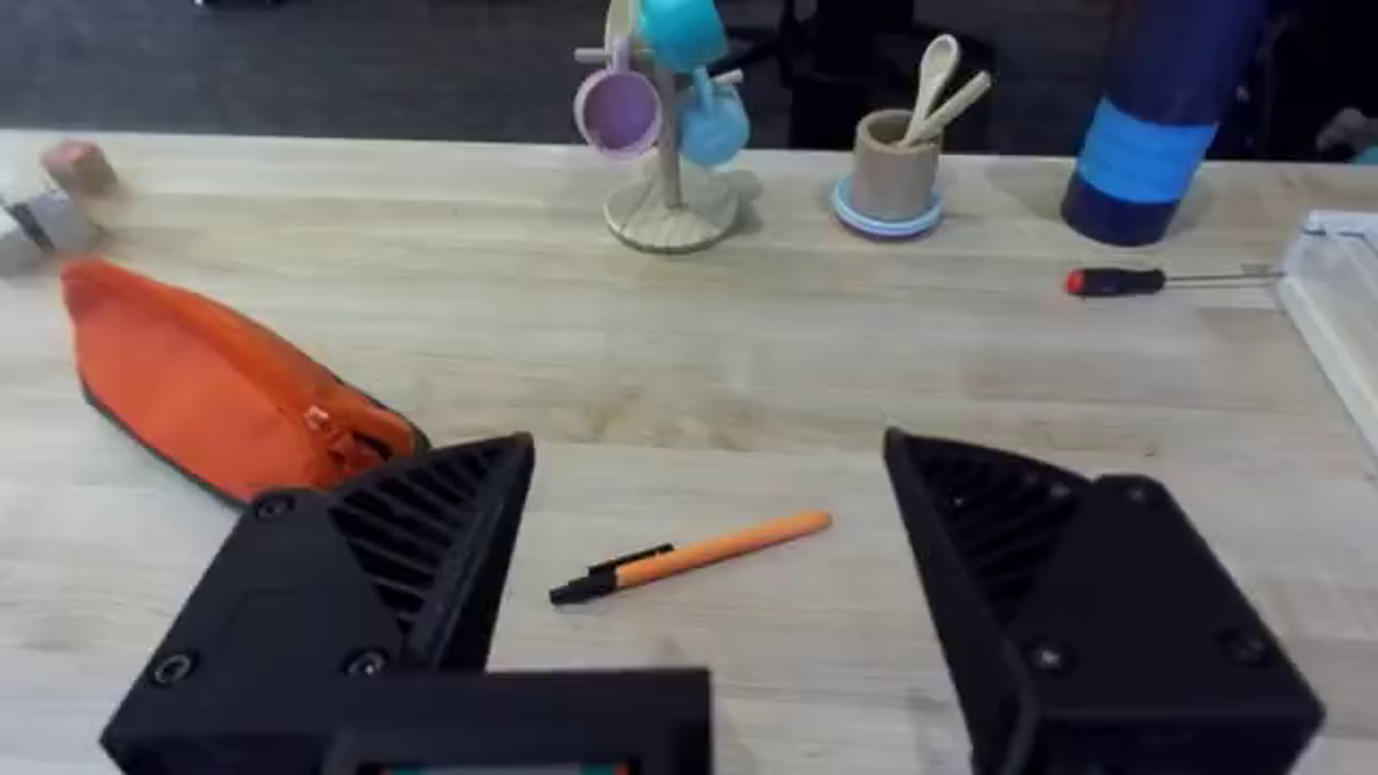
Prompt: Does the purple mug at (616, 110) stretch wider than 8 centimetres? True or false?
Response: false

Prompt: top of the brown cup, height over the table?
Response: Its top is 6.9 centimetres up.

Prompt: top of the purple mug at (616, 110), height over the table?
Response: It reaches 12.6 centimetres.

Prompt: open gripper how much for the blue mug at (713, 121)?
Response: I'd put it at 4.9 centimetres.

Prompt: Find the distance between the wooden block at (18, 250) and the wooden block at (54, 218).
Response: The distance is about 3.2 centimetres.

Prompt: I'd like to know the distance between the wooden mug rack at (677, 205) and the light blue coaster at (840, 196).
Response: ~12.0 centimetres

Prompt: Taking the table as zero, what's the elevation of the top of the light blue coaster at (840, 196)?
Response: Its top is 1.6 centimetres up.

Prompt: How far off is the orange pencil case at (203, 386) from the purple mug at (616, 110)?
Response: Looks like 29.0 centimetres.

